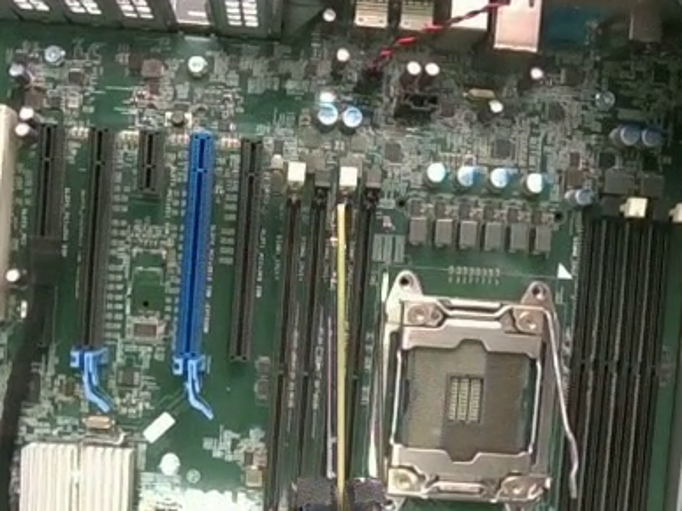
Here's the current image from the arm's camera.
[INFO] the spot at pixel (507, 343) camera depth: 291 mm
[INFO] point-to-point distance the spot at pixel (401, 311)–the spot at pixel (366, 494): 146 mm
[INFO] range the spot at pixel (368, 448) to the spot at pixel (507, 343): 73 mm
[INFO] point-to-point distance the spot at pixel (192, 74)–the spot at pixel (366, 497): 201 mm
